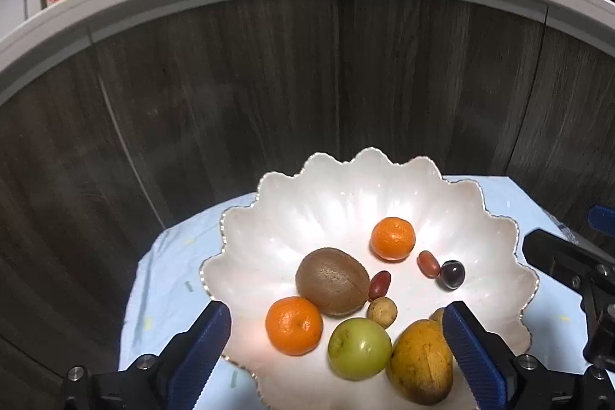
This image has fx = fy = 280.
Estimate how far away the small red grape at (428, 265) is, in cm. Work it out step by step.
Real span: about 3.0 cm
Opposite edges: (419, 253), (437, 277)
Span in the image = sqrt((437 - 419)^2 + (277 - 253)^2) = 30 px
Distance from the camera = focal length * real span / span in the image = 280 * 3.0 / 30 = 28.0 cm
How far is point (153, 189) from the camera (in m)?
0.361
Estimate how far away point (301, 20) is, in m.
0.402
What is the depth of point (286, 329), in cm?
20.0
